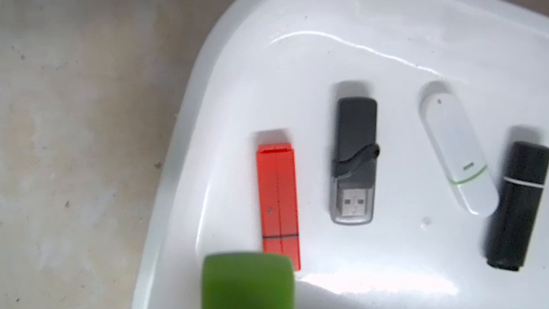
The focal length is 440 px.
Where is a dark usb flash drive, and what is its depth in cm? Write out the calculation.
Pixel: (356, 152)
Edges: (349, 224), (361, 97)
Size in the image = sqrt((361 - 349)**2 + (224 - 97)**2) = 128 px
Actual size ~ 5.6 cm
Distance from the camera = focal length * actual size / size in the image = 440 * 5.6 / 128 = 19.2 cm
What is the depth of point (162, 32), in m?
0.196
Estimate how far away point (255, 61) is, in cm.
19.6
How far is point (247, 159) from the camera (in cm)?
20.2
